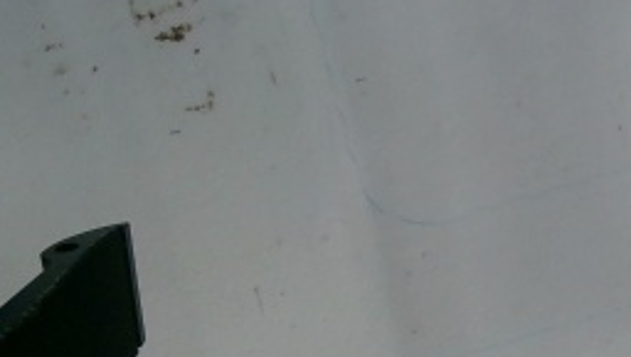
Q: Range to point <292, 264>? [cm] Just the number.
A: 26.0
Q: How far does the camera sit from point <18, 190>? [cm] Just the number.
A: 25.3
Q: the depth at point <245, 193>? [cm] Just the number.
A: 25.4
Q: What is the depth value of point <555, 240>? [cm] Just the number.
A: 25.9
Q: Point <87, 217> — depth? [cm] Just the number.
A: 25.5
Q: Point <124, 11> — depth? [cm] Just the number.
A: 24.1
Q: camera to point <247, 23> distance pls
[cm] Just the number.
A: 24.3
